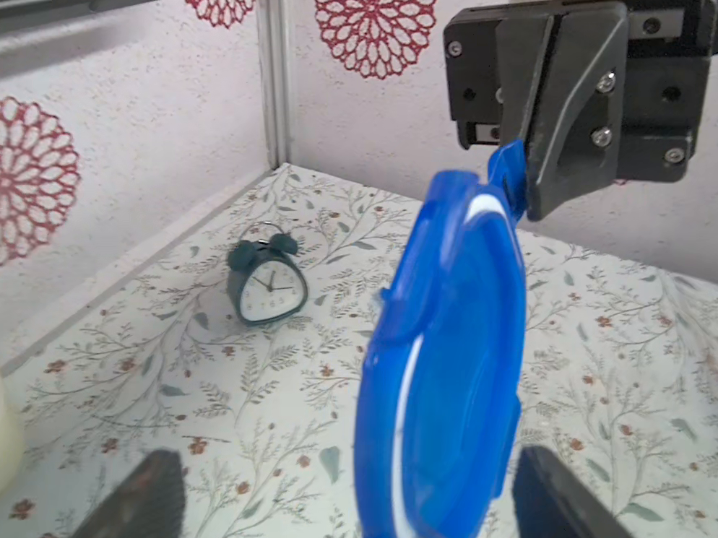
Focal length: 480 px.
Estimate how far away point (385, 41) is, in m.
0.765
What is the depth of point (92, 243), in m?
0.606
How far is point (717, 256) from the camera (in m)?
0.673
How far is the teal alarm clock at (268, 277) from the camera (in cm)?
53.8
